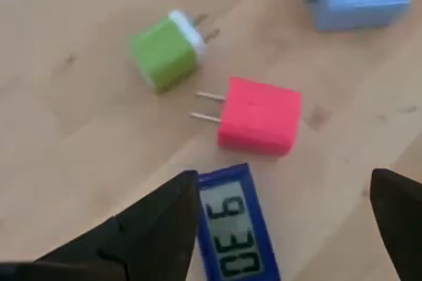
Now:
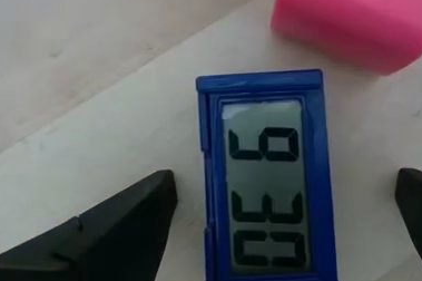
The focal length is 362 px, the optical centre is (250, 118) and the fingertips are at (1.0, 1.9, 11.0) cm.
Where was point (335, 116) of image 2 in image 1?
[260, 185]
